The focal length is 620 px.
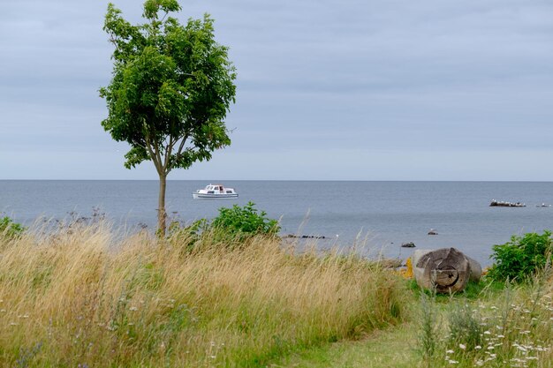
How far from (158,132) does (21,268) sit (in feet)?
41.9

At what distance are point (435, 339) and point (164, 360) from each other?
3348mm

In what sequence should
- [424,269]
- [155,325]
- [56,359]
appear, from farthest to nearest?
[424,269]
[155,325]
[56,359]

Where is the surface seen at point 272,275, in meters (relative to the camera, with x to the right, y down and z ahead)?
(-0.07, 1.56, 10.58)

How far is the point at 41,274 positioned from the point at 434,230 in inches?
2383

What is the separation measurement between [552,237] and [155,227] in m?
10.2

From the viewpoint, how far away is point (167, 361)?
7133 millimetres

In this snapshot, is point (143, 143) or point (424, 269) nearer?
point (424, 269)

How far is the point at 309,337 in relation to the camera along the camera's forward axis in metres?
8.82

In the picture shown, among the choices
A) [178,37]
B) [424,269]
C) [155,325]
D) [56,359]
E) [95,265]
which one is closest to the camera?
[56,359]

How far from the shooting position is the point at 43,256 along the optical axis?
10422mm

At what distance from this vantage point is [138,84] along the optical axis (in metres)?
20.7

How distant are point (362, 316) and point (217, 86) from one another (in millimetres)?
13485

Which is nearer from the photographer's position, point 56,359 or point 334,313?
point 56,359

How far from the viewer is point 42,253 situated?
10531 millimetres

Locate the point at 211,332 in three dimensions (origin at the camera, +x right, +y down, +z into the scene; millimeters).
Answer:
(-861, 1969, 8250)

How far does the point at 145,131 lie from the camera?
21.4 metres

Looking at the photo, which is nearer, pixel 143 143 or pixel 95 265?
pixel 95 265

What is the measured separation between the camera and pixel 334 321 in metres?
9.38

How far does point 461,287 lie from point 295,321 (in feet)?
20.9

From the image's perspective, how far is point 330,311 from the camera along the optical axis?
30.9 ft

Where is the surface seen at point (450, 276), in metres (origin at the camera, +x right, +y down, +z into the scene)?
(3.93, 2.10, 14.09)

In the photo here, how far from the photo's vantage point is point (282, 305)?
9.44 m
